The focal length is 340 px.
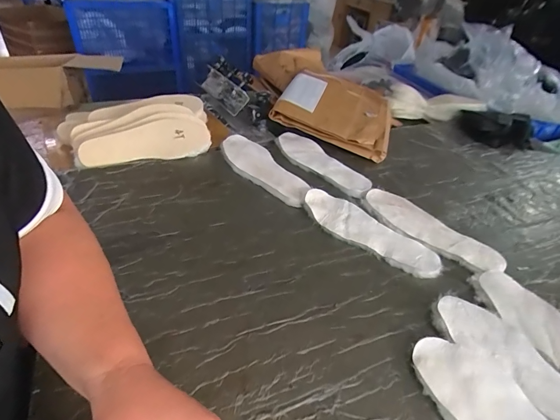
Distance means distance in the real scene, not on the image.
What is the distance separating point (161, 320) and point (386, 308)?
0.32m

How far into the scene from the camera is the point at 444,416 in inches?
15.32

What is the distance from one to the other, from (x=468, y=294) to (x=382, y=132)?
1.514 feet

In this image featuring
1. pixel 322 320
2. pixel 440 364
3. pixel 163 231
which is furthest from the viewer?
pixel 163 231

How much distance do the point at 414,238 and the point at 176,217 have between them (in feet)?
1.39

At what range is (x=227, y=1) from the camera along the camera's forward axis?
231.0 cm

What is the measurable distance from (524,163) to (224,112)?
79.7 centimetres

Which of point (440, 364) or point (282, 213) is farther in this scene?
point (282, 213)

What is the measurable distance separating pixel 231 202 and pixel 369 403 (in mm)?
406

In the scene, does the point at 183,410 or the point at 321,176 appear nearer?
the point at 183,410

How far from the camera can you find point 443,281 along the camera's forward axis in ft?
1.82

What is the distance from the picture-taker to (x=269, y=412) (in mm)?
379

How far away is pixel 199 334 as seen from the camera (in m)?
0.45

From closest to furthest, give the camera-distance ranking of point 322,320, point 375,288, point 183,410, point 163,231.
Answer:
point 183,410, point 322,320, point 375,288, point 163,231

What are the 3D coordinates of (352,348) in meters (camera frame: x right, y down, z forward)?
(0.095, 0.182, 0.451)

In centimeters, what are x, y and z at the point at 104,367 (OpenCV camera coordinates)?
(-12.5, 11.1, 24.3)

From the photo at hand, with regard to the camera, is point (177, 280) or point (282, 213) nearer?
point (177, 280)

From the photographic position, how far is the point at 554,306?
52.8cm

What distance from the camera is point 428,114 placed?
1.08 m

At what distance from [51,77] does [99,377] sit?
1050 millimetres

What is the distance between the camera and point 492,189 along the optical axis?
772 millimetres

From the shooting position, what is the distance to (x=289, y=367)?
1.384 ft

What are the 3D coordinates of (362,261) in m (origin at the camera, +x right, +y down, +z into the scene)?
(0.137, 0.086, 0.571)
